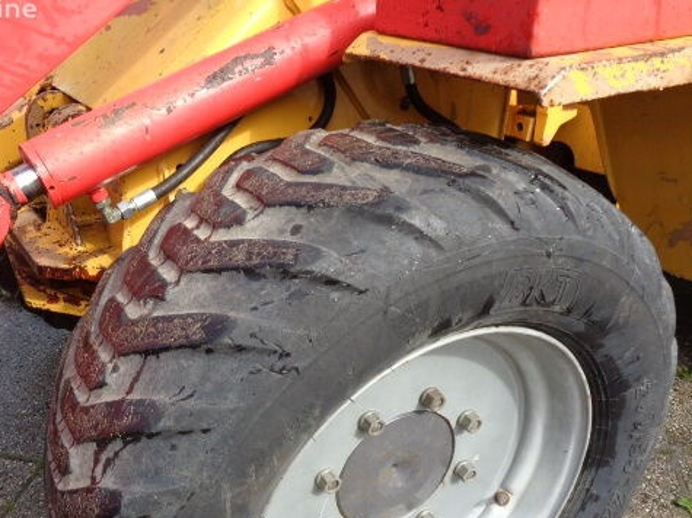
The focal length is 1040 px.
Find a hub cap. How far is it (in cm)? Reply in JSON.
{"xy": [395, 469], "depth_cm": 156.2}
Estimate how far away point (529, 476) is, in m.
1.686
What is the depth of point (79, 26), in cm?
131.5
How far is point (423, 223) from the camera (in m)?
1.295
